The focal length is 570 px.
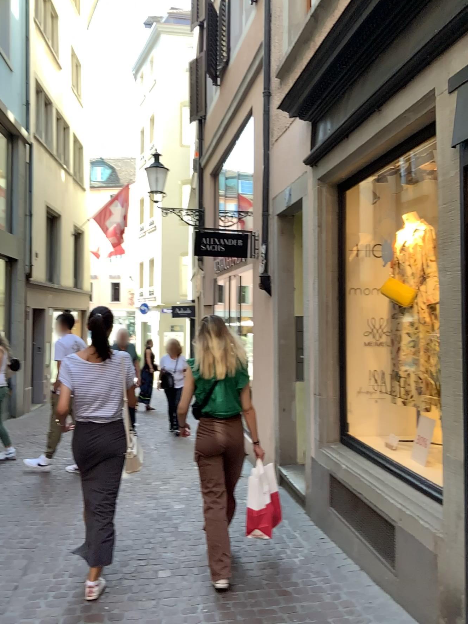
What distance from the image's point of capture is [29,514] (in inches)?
186

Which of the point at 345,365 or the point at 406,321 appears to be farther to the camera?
the point at 345,365

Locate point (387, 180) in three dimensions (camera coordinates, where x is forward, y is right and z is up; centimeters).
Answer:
(426, 116, 100)

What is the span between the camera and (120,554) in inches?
151

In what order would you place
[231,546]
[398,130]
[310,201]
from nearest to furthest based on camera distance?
[398,130]
[231,546]
[310,201]

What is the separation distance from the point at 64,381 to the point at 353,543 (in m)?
2.08

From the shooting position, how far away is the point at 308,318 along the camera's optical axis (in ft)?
14.8

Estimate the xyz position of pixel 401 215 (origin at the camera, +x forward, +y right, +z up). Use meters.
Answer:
(4.13, 1.22, 0.71)

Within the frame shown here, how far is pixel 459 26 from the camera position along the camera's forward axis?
2376 millimetres

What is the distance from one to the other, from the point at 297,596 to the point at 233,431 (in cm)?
100

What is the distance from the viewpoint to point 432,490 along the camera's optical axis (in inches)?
119

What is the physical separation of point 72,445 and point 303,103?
9.34 ft

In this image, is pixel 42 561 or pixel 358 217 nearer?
pixel 42 561

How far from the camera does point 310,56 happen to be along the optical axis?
12.1 feet

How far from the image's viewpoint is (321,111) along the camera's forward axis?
4.06 meters

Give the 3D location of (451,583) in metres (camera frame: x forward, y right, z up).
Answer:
(2.50, 0.96, -1.19)

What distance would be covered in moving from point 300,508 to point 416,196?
8.85 ft

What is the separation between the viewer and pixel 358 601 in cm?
308

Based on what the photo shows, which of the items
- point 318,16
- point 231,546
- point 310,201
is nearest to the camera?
point 318,16

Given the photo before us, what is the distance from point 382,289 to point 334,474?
1375 millimetres

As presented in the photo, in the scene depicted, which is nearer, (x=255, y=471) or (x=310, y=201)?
(x=255, y=471)

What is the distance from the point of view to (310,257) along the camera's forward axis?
4.47 meters

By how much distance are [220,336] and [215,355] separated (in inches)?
4.9
